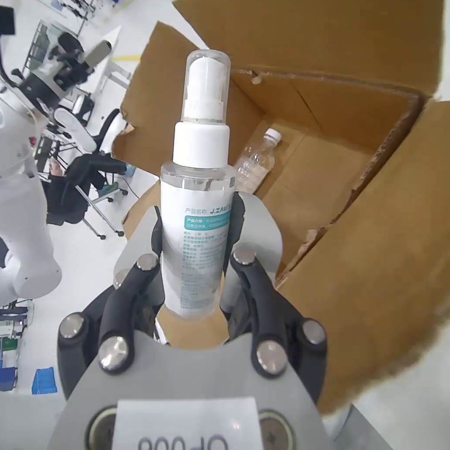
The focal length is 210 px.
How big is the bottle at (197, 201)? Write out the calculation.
Physical size: about 14.2 cm
Endpoints: (197, 50), (197, 316)
Size in pixels = 316 - 50 = 266 px
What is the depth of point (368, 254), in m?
0.15
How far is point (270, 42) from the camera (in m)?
0.23
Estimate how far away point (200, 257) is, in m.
0.11
